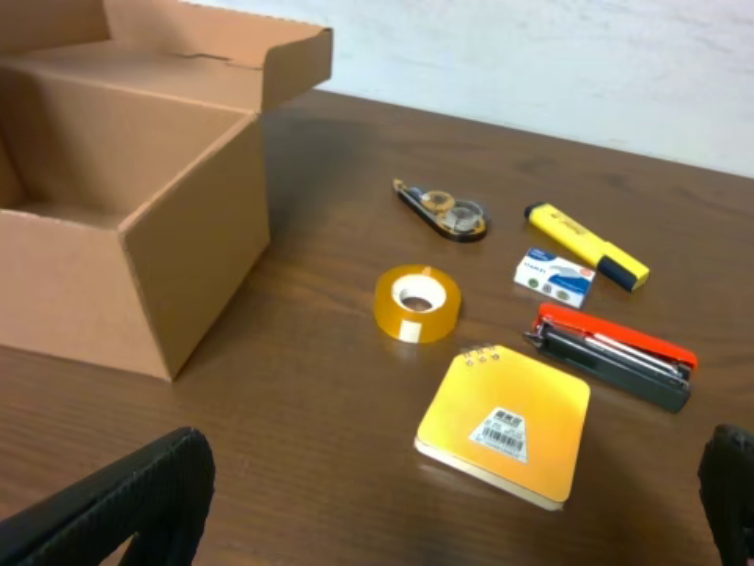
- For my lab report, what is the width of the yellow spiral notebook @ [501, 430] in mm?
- 78 millimetres.
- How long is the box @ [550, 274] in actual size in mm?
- 51 millimetres.
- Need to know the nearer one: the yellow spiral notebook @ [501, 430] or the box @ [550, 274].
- The yellow spiral notebook.
